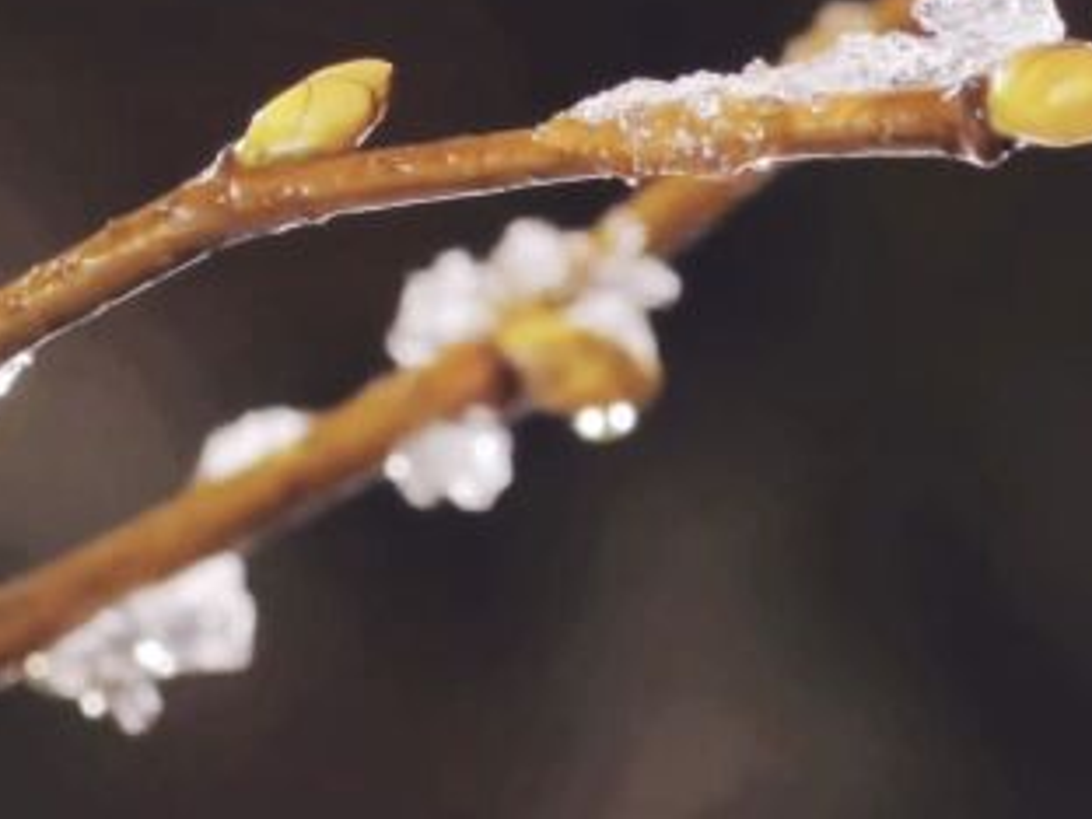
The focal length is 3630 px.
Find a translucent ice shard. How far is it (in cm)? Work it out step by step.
Position in the image: (876, 57)
Edges: (568, 117), (1055, 5)
Size in pixels = √((1055 − 568)² + (117 − 5)²) = 500 px
True size ≈ 1.7 cm
Distance from the camera = focal length × true size / size in pixels = 3630 × 1.7 / 500 = 12.3 cm
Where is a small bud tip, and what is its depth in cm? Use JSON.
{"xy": [1072, 92], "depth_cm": 11.3}
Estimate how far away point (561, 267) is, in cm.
13.1
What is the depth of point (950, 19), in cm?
12.6
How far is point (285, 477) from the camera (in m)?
0.13
